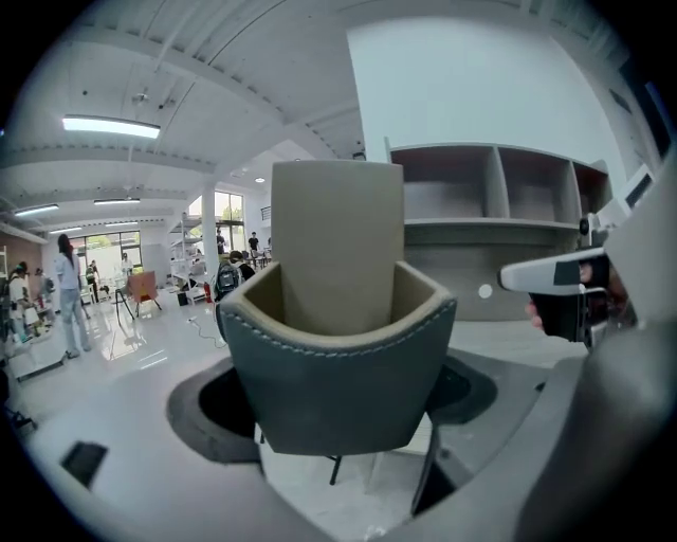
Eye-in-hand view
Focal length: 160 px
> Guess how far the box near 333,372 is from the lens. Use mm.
The box near 333,372 lies at roughly 60 mm from the camera.
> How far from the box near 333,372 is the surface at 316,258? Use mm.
The estimated distance from the box near 333,372 to the surface at 316,258 is 74 mm.
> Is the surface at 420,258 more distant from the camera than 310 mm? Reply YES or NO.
YES.
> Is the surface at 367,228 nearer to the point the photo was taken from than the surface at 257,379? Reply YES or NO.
NO.
